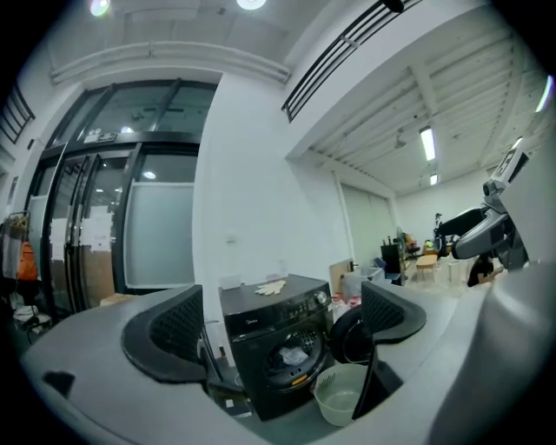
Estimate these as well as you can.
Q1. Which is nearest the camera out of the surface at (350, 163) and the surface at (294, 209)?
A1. The surface at (294, 209).

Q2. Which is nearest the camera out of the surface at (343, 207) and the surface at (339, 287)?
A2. The surface at (339, 287).

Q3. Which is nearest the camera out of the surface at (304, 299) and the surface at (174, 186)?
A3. The surface at (304, 299).

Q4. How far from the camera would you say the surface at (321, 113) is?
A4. 1.17 m.

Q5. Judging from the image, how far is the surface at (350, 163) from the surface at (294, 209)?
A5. 1.97 m.

